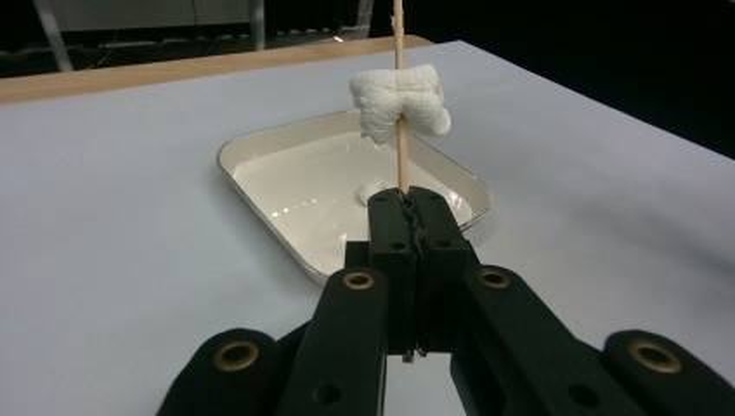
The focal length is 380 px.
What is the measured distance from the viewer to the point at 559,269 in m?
0.245

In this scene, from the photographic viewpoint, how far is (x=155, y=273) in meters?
0.196

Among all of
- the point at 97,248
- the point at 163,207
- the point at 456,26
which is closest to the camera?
the point at 97,248

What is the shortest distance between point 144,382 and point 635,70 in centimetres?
95.0

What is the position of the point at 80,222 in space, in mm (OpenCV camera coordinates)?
(-164, 8, 213)

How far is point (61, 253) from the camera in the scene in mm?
196

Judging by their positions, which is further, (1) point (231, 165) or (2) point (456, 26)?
(2) point (456, 26)

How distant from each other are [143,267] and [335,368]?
18.4 cm

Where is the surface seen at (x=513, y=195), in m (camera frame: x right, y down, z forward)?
(0.117, -0.011, 0.302)

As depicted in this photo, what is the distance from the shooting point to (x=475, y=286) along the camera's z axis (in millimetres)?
70

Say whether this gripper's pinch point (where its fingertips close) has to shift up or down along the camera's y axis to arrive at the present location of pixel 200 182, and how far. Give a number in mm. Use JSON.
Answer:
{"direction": "up", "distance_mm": 25}

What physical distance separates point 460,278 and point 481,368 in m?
0.017

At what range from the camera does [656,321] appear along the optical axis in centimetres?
22.4

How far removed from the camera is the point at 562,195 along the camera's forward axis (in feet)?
1.025

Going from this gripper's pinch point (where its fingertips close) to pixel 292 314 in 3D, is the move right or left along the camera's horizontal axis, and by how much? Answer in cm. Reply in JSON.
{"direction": "left", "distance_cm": 4.8}

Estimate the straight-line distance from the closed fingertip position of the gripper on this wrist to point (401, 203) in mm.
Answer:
17

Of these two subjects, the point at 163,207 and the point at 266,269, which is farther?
the point at 163,207

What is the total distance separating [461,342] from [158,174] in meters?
0.246

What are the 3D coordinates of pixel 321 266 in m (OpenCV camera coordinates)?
(-0.026, 0.033, 0.215)

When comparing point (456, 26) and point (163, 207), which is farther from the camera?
point (456, 26)

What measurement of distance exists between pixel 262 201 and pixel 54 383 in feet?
0.442

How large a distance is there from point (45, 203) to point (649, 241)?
1.339 feet

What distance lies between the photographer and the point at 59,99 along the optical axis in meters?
0.304

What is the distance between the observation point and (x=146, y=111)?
0.310 m

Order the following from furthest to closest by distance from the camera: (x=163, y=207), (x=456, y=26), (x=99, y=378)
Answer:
(x=456, y=26) → (x=163, y=207) → (x=99, y=378)

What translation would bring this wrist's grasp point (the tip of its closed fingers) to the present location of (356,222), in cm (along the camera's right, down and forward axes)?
(-1.7, 0.2, 13.3)

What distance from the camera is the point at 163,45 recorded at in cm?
184.0
